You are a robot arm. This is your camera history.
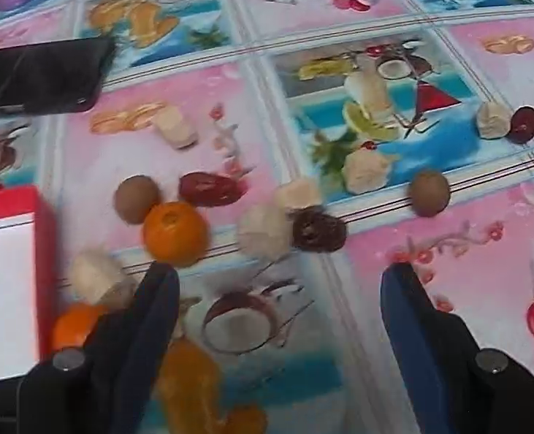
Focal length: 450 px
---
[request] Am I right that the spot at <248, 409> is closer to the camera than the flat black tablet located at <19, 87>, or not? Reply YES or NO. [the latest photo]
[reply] YES
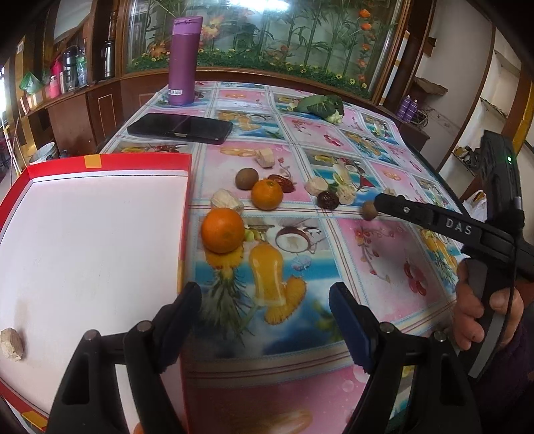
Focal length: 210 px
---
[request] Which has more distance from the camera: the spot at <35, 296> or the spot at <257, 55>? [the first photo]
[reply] spot at <257, 55>
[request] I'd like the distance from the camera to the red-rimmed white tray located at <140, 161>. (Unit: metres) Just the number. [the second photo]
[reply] 0.188
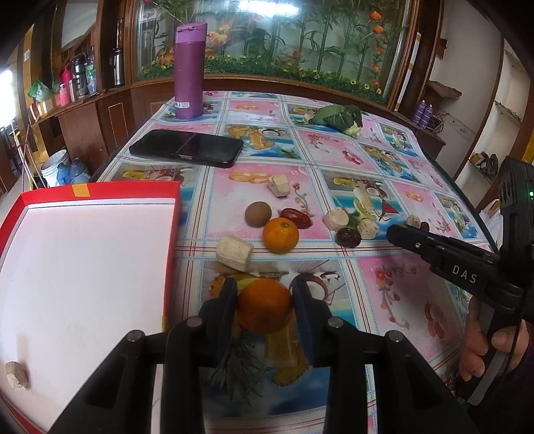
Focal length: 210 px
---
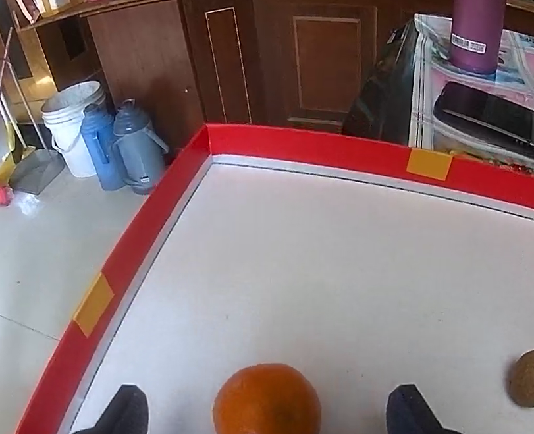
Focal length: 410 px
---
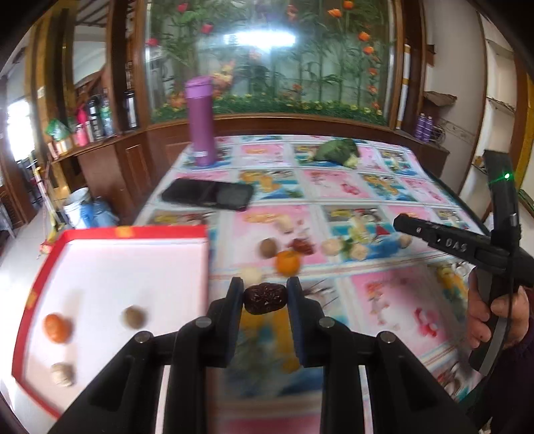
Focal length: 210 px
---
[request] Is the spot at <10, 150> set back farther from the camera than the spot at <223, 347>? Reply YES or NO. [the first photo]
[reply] YES
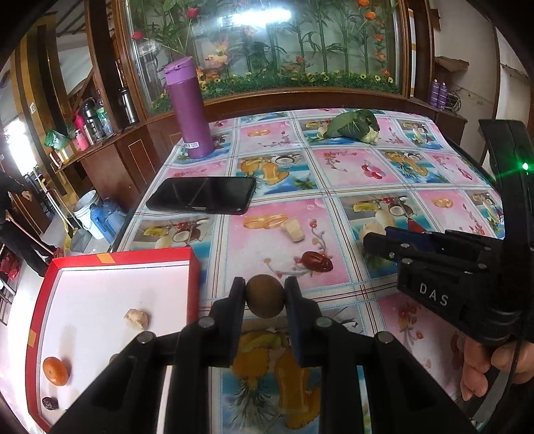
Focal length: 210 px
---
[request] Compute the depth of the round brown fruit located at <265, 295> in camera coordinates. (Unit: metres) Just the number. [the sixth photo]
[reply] 0.108
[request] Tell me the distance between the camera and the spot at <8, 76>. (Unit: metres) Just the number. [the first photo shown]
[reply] 0.292
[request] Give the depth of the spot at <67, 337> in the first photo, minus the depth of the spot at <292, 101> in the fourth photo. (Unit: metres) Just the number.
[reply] -1.329
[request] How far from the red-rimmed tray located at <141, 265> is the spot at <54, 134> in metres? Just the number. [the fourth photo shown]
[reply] 1.694
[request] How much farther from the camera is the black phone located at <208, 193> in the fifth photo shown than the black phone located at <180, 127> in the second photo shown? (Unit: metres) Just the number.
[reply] 0.079
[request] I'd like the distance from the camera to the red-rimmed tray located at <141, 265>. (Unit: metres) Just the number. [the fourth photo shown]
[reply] 0.187
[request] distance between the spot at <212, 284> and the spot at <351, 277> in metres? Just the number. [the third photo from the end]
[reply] 0.065
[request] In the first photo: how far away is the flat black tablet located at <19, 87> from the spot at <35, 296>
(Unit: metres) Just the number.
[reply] 0.186
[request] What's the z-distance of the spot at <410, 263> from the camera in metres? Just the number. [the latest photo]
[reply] 0.095
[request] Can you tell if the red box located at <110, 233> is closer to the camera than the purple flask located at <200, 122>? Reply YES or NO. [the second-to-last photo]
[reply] YES
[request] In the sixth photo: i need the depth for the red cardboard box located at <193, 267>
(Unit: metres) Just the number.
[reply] 0.186
